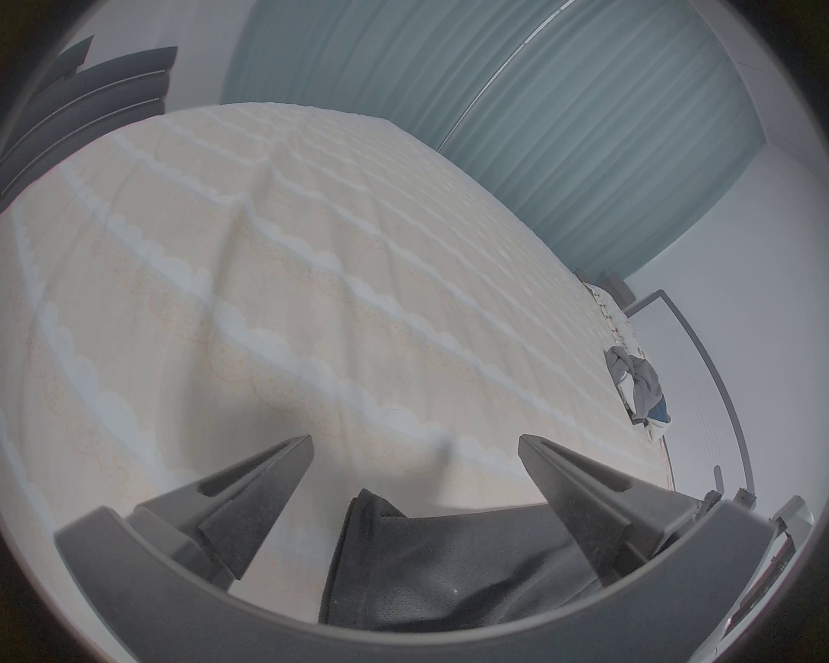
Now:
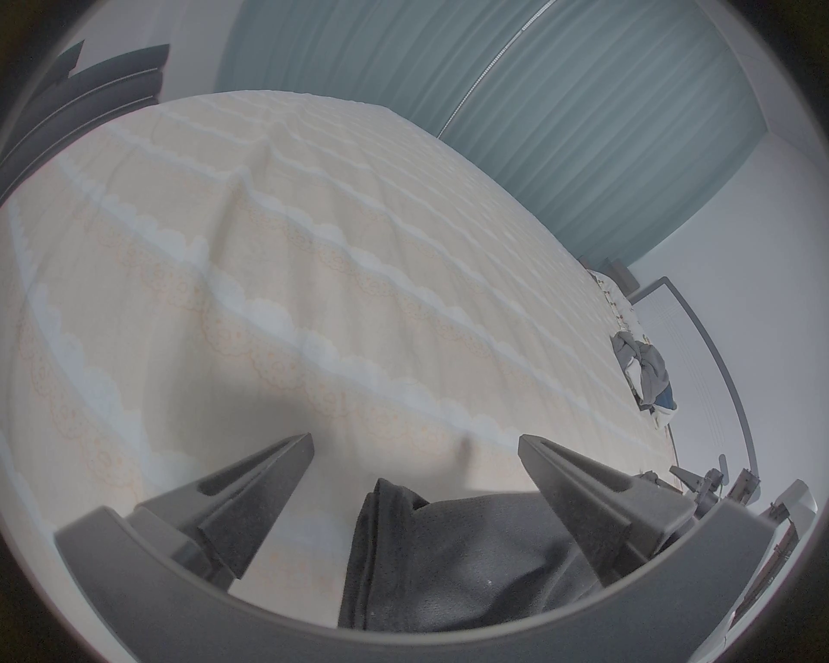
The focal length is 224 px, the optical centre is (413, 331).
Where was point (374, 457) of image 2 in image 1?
[362, 474]
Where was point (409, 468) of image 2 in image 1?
[394, 485]
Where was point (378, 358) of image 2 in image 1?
[369, 385]
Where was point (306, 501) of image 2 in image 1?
[301, 512]
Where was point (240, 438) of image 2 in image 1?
[245, 456]
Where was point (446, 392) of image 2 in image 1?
[432, 415]
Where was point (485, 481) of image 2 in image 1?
[465, 498]
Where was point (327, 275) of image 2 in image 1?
[323, 304]
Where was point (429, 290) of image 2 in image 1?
[420, 316]
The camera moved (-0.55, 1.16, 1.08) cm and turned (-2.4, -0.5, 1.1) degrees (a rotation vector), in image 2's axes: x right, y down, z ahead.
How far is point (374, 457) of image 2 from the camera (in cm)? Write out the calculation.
In image 1: (362, 474)
Lens distortion: too large to triangulate
Depth by eye ~ 9.1 cm
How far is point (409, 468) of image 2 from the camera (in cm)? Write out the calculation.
In image 1: (394, 485)
Lens distortion: too large to triangulate
Depth by eye ~ 9.6 cm
